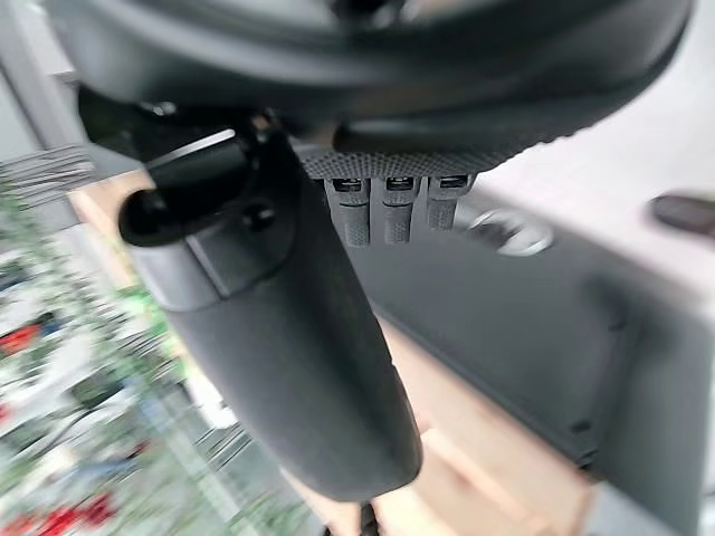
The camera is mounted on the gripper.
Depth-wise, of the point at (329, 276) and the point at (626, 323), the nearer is the point at (329, 276).
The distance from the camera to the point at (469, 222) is 62.0 cm.
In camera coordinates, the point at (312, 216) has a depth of 6.4 cm.
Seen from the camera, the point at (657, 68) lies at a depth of 5.5 cm.
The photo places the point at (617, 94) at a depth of 5.5 cm.
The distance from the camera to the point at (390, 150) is 7.1 cm.
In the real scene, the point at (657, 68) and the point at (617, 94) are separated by 0.8 cm, point to point.
